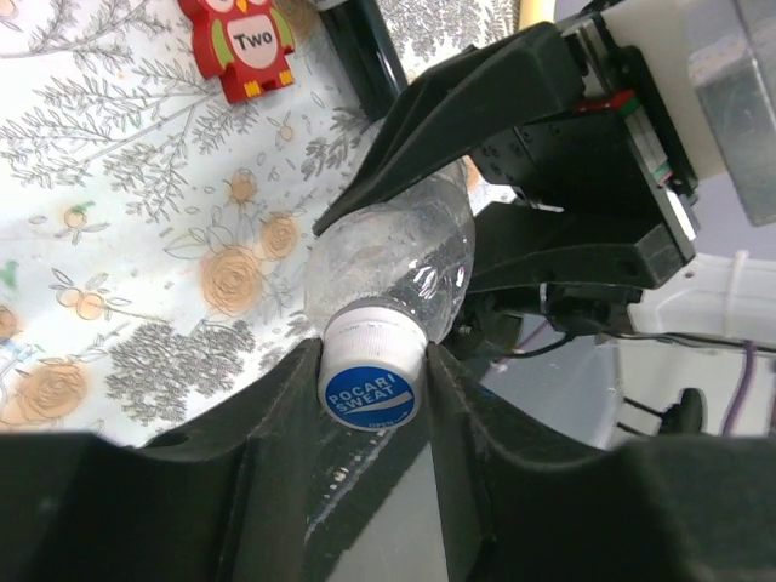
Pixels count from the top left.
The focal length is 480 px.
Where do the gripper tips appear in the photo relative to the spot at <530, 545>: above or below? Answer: Above.
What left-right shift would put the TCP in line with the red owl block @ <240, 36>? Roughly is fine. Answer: Left by 7 centimetres.
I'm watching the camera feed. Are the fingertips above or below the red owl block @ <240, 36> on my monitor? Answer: Below.
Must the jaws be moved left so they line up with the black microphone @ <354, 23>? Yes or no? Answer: Yes.
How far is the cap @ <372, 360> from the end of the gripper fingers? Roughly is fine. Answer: 3 centimetres.
